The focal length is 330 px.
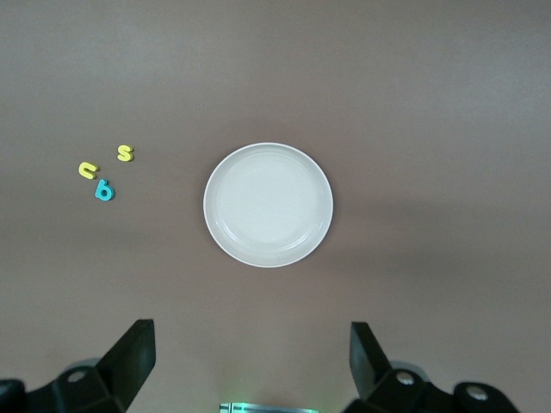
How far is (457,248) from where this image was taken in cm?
54.9

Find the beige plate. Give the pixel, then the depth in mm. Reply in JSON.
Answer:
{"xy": [267, 204], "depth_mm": 532}

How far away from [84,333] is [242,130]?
0.471m

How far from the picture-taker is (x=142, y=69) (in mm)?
485

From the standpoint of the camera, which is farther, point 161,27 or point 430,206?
point 430,206

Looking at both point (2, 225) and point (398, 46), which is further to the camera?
point (2, 225)

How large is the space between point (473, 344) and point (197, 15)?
28.00 inches

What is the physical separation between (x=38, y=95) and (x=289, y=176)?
15.69 inches

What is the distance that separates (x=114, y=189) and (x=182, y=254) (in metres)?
0.150

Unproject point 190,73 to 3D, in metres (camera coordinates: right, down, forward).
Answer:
(-0.127, -0.197, 0.485)

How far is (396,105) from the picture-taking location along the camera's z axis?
19.38 inches

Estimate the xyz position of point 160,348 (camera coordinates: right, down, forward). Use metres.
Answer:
(-0.217, 0.261, 0.613)

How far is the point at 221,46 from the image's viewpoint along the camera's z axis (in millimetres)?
475

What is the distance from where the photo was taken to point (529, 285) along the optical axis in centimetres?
56.5

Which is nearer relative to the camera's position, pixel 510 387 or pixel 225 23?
pixel 225 23

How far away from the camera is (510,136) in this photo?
501 mm

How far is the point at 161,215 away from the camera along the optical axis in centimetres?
54.4

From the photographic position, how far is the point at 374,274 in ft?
1.853
